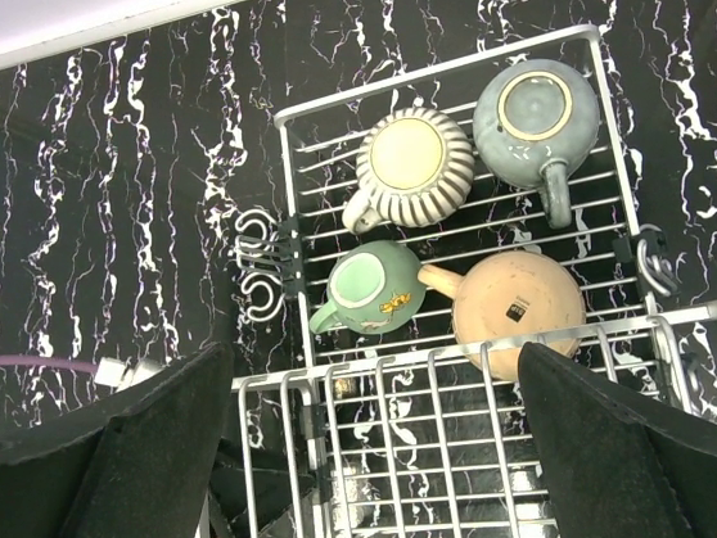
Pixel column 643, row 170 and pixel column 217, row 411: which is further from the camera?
pixel column 643, row 170
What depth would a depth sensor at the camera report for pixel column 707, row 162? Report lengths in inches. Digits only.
17.5
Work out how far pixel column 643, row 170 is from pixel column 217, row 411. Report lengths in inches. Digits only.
18.3
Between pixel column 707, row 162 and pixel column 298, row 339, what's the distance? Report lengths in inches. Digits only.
17.0
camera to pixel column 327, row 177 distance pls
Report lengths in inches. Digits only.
22.3
